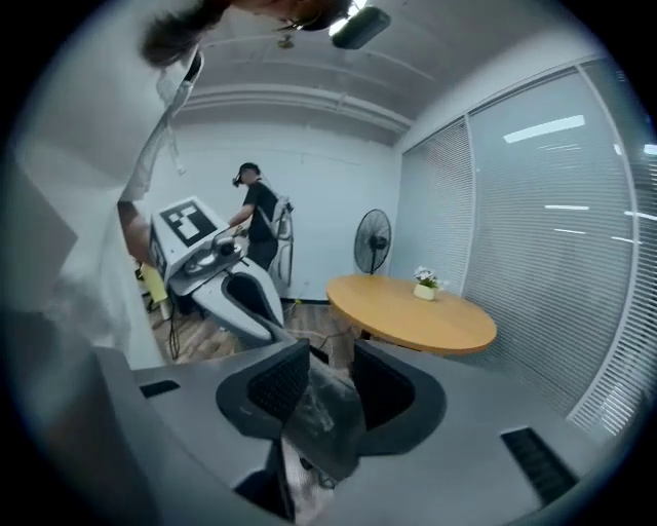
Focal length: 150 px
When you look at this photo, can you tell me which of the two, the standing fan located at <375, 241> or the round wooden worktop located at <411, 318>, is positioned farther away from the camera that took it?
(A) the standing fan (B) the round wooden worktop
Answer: A
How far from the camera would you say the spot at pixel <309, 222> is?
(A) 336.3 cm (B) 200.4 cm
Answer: B
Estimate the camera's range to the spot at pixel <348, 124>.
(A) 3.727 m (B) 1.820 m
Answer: B
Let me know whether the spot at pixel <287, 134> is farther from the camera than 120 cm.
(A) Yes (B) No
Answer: A
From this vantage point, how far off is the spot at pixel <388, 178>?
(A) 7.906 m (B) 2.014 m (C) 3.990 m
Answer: B
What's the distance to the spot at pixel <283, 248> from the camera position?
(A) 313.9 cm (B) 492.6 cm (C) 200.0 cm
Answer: C
